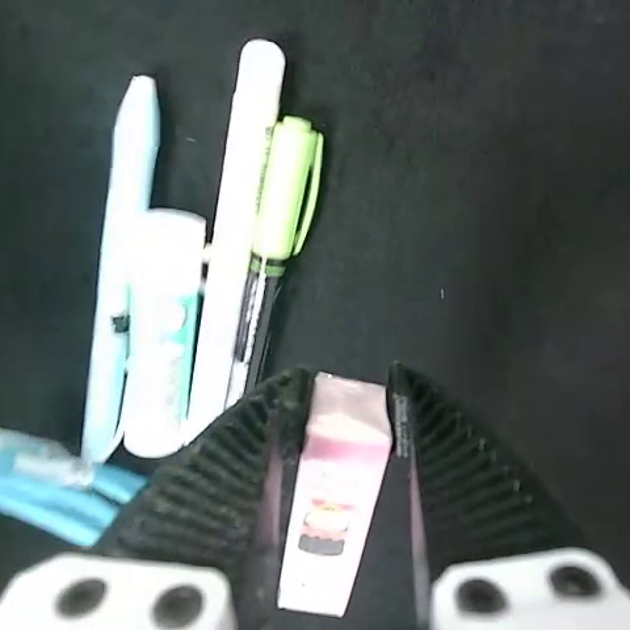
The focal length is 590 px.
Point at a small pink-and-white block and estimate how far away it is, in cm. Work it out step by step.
Position in the image: (335, 504)
Edge pixels: (294, 489), (374, 505)
Apparent size = sqrt((374 - 294)**2 + (505 - 489)**2) = 82 px
Actual size ~ 1.8 cm
Depth = focal length * actual size / apparent size = 590 * 1.8 / 82 = 13.0 cm
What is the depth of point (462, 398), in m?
0.21
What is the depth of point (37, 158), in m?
0.18
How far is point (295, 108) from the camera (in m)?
0.18
